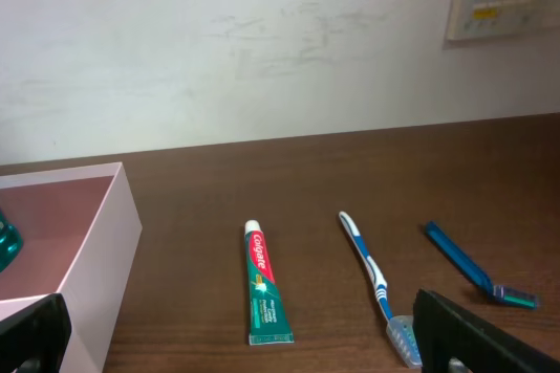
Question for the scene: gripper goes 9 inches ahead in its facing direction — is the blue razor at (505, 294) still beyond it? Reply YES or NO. NO
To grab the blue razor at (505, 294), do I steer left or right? right
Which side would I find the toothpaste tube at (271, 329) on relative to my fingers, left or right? right
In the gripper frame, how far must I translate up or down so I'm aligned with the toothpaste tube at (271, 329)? down by 143 millimetres
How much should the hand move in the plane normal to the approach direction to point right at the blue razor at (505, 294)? right by 221 millimetres; down by 121 millimetres
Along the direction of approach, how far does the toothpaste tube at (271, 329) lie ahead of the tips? around 126 millimetres
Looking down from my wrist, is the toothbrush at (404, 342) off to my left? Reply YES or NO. NO
